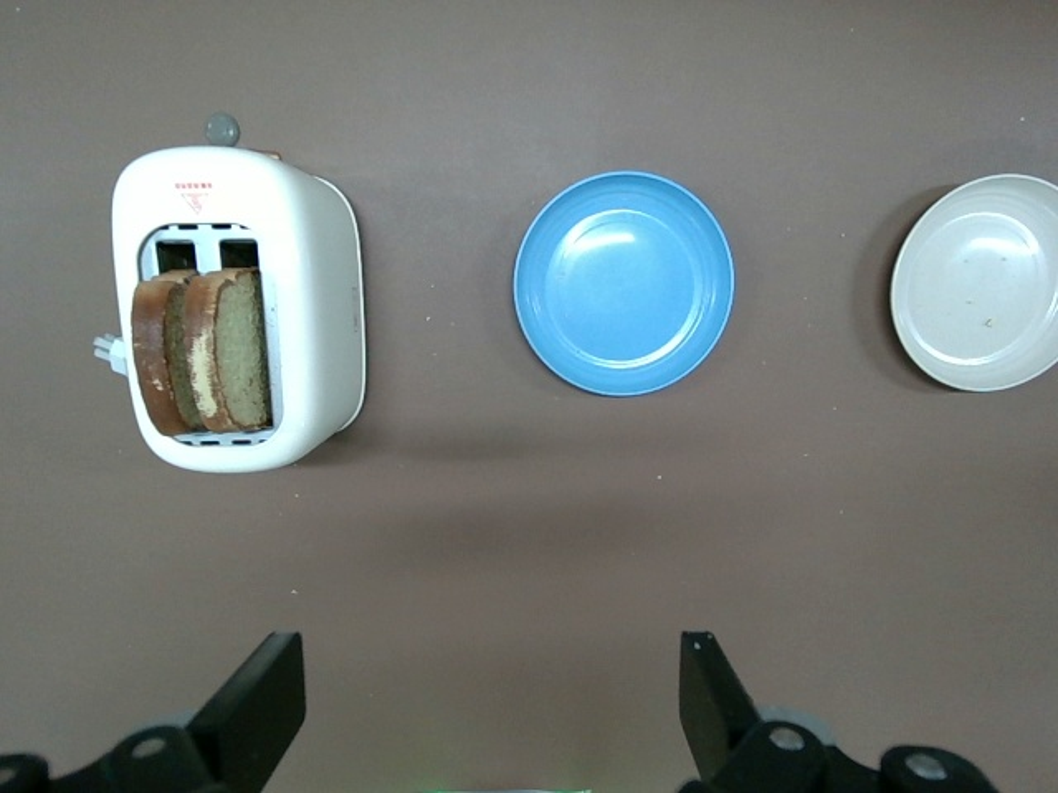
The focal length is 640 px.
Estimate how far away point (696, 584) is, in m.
0.66
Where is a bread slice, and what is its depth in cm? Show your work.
Location: (225, 346)
Edges: (218, 271), (232, 429)
Apparent size = √((232 − 218)² + (429 − 271)²) = 159 px
True size ≈ 9.9 cm
Distance from the camera = focal length × true size / apparent size = 640 × 9.9 / 159 = 39.8 cm
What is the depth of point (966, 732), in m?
0.70
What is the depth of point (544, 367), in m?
0.61
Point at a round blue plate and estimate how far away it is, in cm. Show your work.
Location: (622, 271)
Edges: (624, 172), (624, 395)
Apparent size = 395 − 172 = 223 px
True size ≈ 19.8 cm
Distance from the camera = focal length × true size / apparent size = 640 × 19.8 / 223 = 56.8 cm
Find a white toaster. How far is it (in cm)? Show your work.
Location: (200, 207)
Edges: (230, 147), (230, 471)
Apparent size = 471 − 147 = 324 px
True size ≈ 21.8 cm
Distance from the camera = focal length × true size / apparent size = 640 × 21.8 / 324 = 43.1 cm
